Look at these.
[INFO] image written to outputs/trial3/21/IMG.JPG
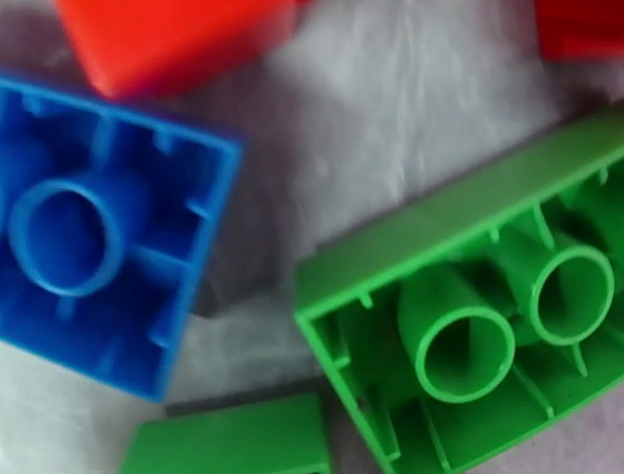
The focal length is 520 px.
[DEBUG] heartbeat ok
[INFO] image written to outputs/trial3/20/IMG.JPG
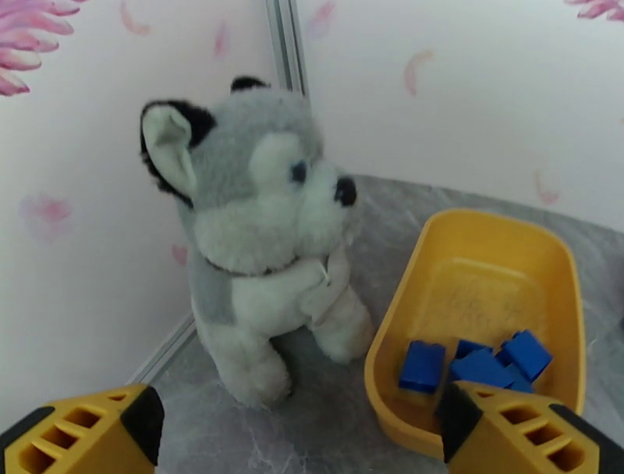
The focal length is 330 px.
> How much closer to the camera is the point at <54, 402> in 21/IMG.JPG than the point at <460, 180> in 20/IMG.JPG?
376 millimeters.
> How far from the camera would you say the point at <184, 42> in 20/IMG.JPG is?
307 millimeters.
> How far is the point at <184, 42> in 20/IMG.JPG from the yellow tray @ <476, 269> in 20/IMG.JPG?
419 millimeters.
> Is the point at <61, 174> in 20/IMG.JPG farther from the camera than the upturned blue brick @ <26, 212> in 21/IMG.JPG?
Yes.
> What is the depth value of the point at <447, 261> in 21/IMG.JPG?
69 millimeters.
